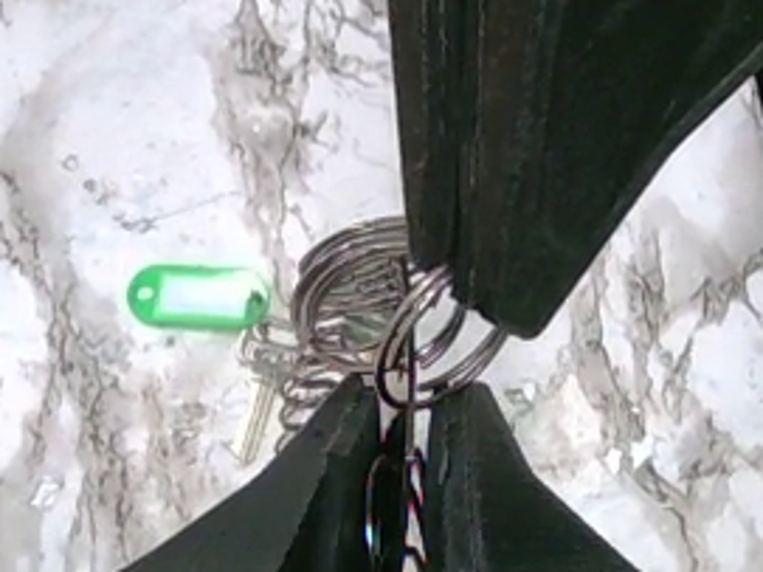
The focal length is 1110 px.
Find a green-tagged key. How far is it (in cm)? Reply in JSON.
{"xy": [167, 294], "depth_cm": 38.8}
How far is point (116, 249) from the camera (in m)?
0.393
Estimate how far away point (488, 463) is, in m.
0.109
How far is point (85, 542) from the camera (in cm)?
35.2
